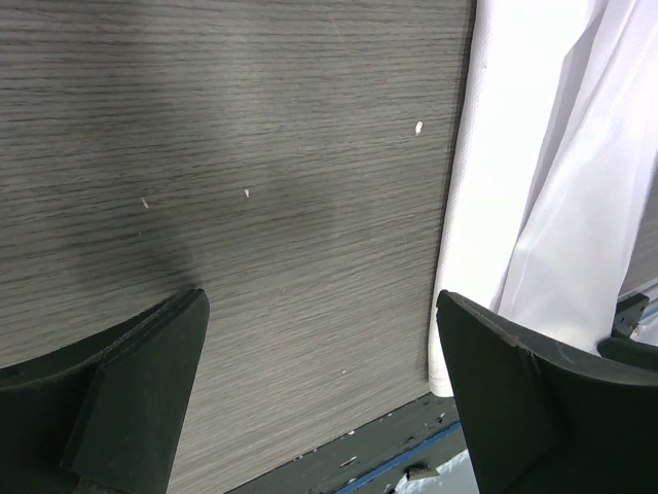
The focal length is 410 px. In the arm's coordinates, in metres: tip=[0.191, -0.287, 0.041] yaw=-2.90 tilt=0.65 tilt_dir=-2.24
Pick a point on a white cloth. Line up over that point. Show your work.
White cloth: pixel (558, 139)
Going straight down, the gripper lands at: (286, 264)
Gap right in the picture ≈ 0.164 m
Gap up in the picture ≈ 0.036 m
Picture right, in the arm's axes = (cos(yaw), sin(yaw)) = (cos(-2.90), sin(-2.90)) = (-0.971, -0.239)
Picture up, in the arm's axes = (-sin(yaw), cos(yaw)) = (0.239, -0.971)
Move = gap right × picture right + gap up × picture up = 0.164 × (-0.971, -0.239) + 0.036 × (0.239, -0.971) = (-0.151, -0.074) m
Target = tip + move = (0.191, -0.287) + (-0.151, -0.074) = (0.040, -0.361) m
Distance to move = √((-0.151)² + (-0.074)²) = 0.168 m
Lined up to begin with (within 0.02 m)? 0.168 ≥ 0.02, so no
